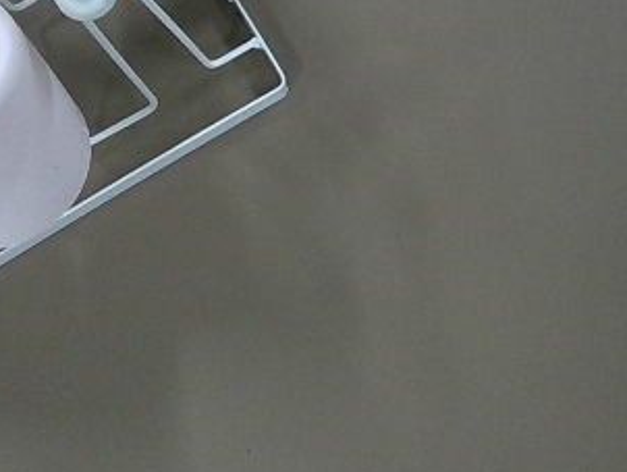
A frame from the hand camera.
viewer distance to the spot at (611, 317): 0.431 m
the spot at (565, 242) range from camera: 0.437 m
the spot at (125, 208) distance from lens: 0.450 m
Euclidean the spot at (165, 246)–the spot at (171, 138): 0.051 m
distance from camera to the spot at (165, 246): 0.446 m
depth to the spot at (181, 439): 0.433 m
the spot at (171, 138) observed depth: 0.454 m
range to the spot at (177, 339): 0.440 m
